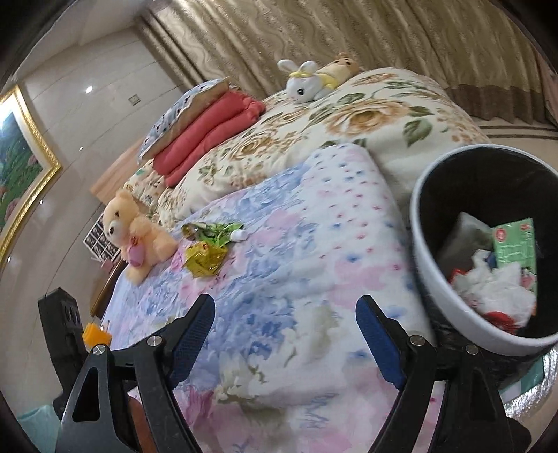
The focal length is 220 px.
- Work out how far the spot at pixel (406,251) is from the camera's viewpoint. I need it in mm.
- 175 mm
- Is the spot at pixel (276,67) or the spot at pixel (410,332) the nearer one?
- the spot at pixel (410,332)
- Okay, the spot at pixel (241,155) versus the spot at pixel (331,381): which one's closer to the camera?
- the spot at pixel (331,381)
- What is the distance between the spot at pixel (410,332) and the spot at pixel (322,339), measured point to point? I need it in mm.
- 71 mm
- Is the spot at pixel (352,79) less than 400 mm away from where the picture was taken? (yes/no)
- no
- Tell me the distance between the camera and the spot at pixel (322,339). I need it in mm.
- 159 mm
